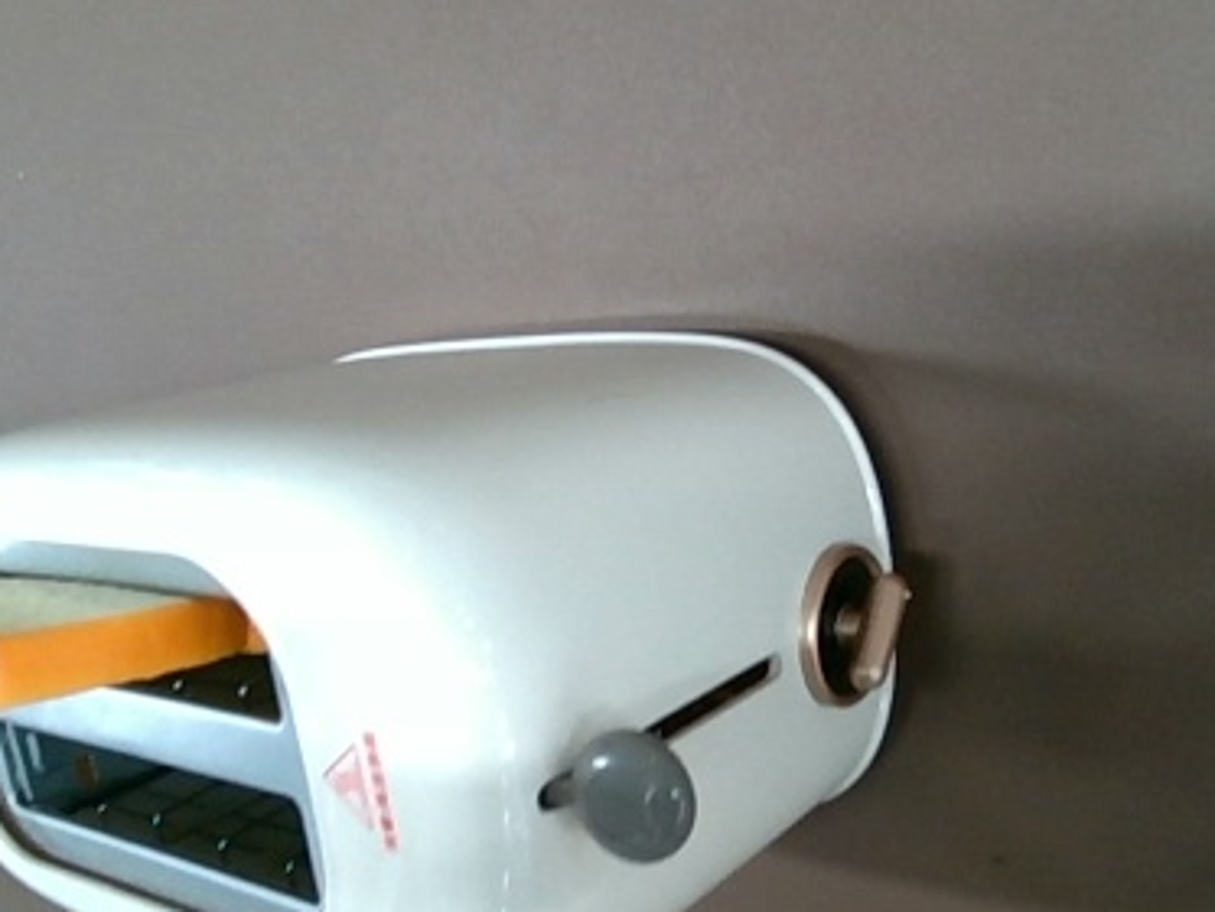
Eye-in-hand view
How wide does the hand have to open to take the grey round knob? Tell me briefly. The estimated width of the grey round knob is 2.1 centimeters.
